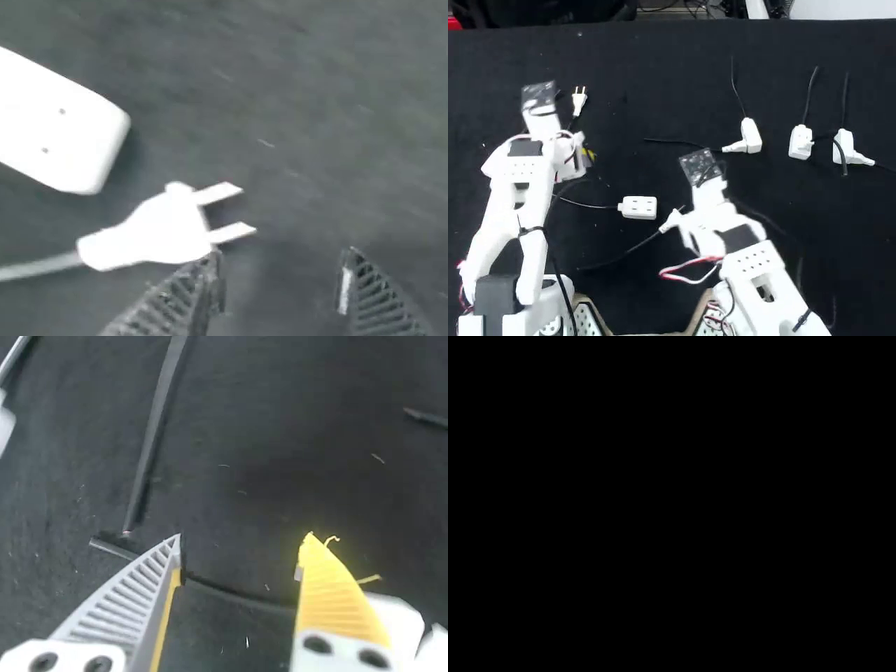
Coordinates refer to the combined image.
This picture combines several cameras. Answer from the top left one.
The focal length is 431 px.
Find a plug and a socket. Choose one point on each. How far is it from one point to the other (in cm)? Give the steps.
Plug: pixel (164, 232), depth: about 13.7 cm
Socket: pixel (40, 130), depth: about 12.7 cm
Gap across the image: about 4.6 cm
Depth gap = 13.7 - 12.7 = 1.0 cm
Total distance = sqrt(gap across the image^2 + depth gap^2) = sqrt(4.6^2 + 1.0^2) = 4.7 cm
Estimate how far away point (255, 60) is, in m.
0.14
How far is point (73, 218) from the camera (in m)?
0.14
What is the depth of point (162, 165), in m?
0.14
